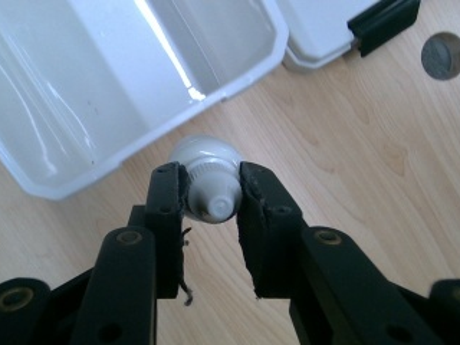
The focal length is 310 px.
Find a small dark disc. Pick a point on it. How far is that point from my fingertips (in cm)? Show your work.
Where the fingertips would meet: pixel (209, 190), depth ≈ 11.2 cm
Small dark disc: pixel (443, 55), depth ≈ 31.9 cm
Forward = object depth - fingertip depth = 31.9 - 11.2 = 20.7 cm
Right of the fingertips ≈ 25.7 cm
Down from the fingertips ≈ -12.7 cm
Straight-line distance = sqrt(forward^2 + right^2 + down^2) = sqrt(20.7^2 + 25.7^2 + (-12.7)^2) = 35.4 cm
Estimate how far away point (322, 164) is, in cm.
31.5
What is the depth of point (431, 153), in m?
0.323
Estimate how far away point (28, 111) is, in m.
0.290
